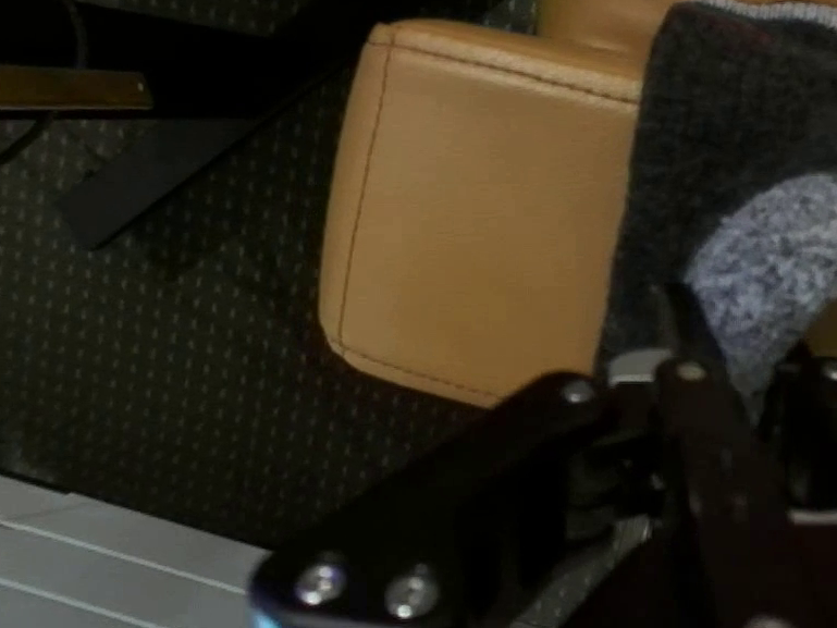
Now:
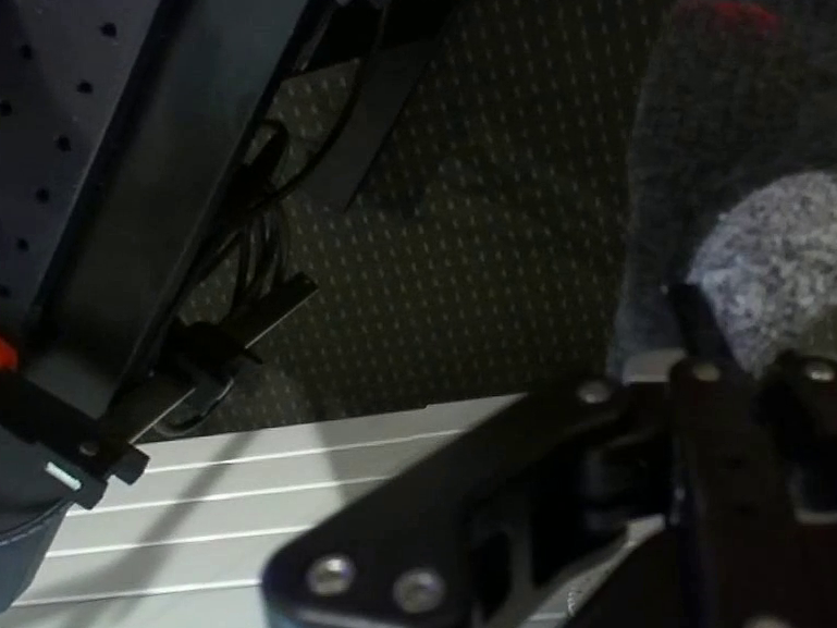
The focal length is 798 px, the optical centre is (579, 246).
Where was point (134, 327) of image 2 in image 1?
out of view
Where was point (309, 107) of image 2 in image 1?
[116, 131]
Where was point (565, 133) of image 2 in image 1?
hidden
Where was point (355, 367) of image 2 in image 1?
[50, 409]
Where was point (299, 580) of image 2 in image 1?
on the gripper
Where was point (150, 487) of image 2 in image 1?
out of view
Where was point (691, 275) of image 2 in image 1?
moved
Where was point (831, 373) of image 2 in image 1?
on the gripper
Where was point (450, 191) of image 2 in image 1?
[222, 273]
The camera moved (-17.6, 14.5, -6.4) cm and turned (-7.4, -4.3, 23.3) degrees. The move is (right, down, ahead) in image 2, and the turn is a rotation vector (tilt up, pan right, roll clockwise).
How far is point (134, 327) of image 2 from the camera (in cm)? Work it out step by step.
Same point in image 1: out of view, so can't triangulate
Depth by eye ≈ 40.2 cm
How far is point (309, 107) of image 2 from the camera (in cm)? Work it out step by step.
Same point in image 1: (116, 131)
Lens distortion: small
Corrected for the turn = (116, 131) rotated by (7.4, 4.3, -23.3) degrees = (159, 211)
Parallax in x = 159 - 309 = -150 px
Pixels from centre = 159 - 579 = -420 px
Depth = (focal length * move right - pixels from centre * move ahead) / parallax = (798 * (-17.6) - (-420) * (-6.4)) / (-150) = (-14044.8 - 2688) / (-150) = -16732.8 / (-150) = 111.6 cm
